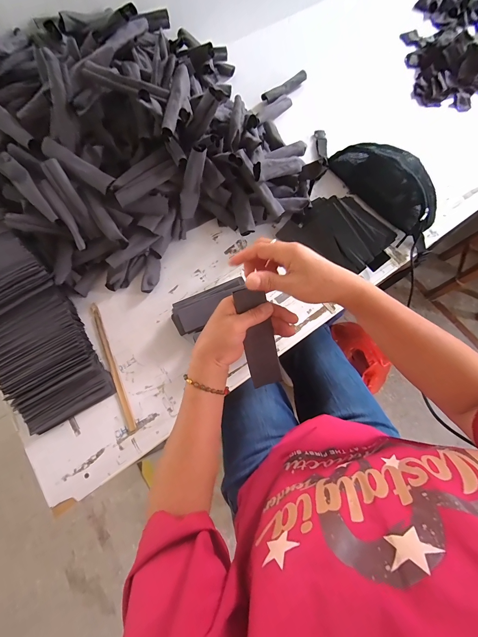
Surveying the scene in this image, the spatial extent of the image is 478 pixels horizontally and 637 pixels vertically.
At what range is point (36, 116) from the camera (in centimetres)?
52.6

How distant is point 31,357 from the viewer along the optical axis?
503 millimetres

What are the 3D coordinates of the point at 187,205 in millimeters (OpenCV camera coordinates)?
(-109, -241, 583)

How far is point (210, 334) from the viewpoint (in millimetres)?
348

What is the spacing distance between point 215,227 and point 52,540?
1387mm

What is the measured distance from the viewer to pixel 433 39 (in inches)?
31.60

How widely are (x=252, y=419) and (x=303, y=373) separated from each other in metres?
0.17

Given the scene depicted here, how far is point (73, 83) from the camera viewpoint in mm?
492

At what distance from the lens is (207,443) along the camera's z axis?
34.1 cm

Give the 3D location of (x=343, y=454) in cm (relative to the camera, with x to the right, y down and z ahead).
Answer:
(14.2, 18.5, 37.0)

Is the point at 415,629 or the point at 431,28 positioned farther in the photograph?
the point at 431,28

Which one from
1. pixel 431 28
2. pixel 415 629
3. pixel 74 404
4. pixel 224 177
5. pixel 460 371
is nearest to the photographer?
pixel 415 629

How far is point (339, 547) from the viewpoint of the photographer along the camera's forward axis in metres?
0.22

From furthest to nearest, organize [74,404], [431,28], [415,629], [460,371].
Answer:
[431,28] → [74,404] → [460,371] → [415,629]

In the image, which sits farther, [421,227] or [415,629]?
[421,227]

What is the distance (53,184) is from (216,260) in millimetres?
339

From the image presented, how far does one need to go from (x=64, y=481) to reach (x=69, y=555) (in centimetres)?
96.1

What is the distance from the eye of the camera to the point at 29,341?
0.51 m

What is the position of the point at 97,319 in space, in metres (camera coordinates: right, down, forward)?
(-0.294, 0.002, 0.568)

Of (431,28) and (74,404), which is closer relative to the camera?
(74,404)

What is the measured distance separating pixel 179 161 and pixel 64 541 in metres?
1.45

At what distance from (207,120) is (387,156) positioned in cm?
39.4

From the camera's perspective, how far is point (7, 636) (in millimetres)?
1089
